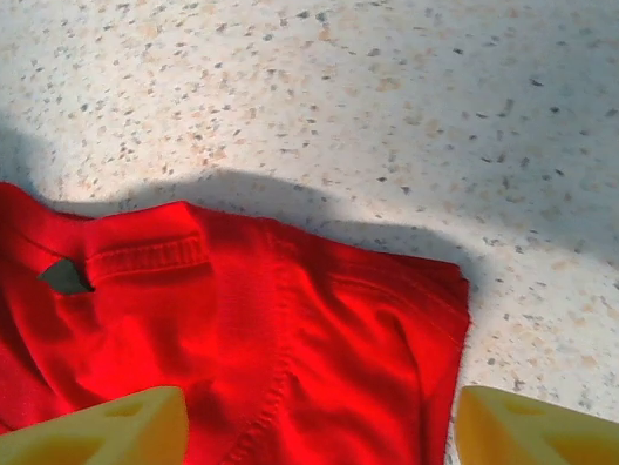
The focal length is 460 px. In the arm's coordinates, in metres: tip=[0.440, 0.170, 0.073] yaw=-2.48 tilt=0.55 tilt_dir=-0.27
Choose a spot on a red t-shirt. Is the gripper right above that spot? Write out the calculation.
Red t-shirt: at (310, 348)
Going straight down, the gripper lands at: (372, 352)
Error right in the picture: about -0.021 m
Error up in the picture: about 0.000 m
Picture right, in the arm's axes = (cos(yaw), sin(yaw)) = (cos(-2.48), sin(-2.48)) = (-0.789, -0.614)
Picture up, in the arm's axes = (-sin(yaw), cos(yaw)) = (0.614, -0.789)
Move = error right * picture right + error up * picture up = -0.021 * (-0.789, -0.614) + 0.000 * (0.614, -0.789) = (0.017, 0.013) m
Target = tip + move = (0.440, 0.170) + (0.017, 0.013) = (0.457, 0.183) m
Distance to move = sqrt(0.017^2 + 0.013^2) = 0.021 m
Lined up (within 0.02 m)? 0.021 >= 0.02, so no
